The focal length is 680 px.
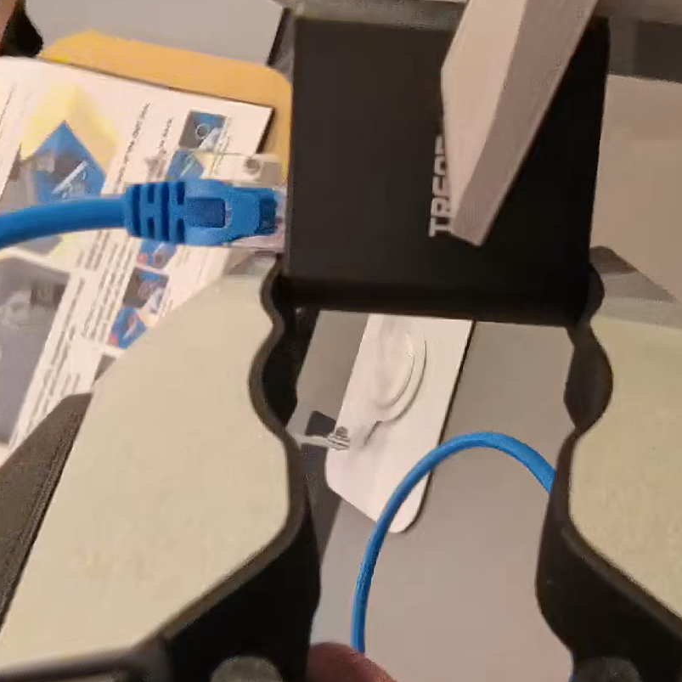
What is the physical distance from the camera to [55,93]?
20.74 inches

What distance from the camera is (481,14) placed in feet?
0.31

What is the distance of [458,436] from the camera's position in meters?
0.42

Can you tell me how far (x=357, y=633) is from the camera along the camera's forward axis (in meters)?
0.43

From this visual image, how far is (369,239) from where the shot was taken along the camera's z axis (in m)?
0.11

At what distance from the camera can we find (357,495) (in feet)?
1.84

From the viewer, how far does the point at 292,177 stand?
112mm

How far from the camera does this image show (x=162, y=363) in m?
0.10

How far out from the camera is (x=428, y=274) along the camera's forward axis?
0.11m
